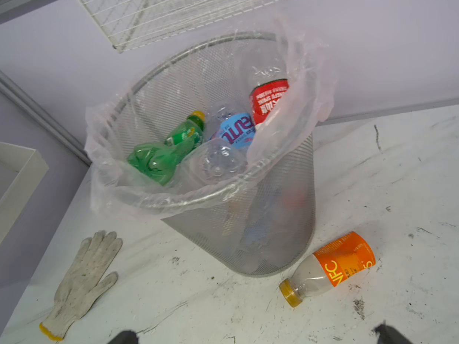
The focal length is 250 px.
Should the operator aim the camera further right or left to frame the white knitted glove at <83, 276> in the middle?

Left

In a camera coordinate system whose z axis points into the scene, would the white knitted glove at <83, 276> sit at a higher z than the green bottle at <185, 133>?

Yes

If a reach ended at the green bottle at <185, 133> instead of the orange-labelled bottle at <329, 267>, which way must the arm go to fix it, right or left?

Right

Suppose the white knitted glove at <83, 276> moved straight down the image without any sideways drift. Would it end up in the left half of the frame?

Yes

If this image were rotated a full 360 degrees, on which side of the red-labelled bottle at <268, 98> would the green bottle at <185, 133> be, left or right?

Left

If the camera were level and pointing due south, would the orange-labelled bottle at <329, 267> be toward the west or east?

West

